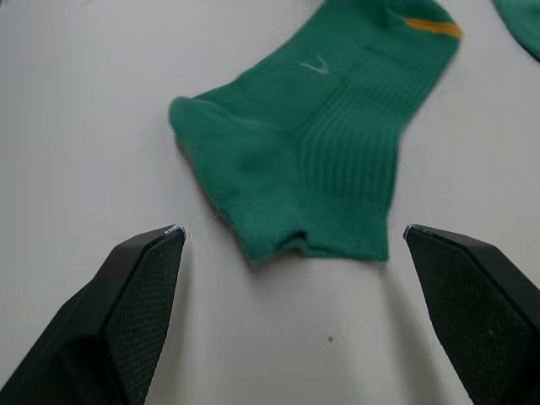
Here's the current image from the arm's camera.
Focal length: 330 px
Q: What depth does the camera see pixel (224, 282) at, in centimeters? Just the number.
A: 10.6
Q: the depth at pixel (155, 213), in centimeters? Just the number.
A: 11.2
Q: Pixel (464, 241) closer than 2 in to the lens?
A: No.
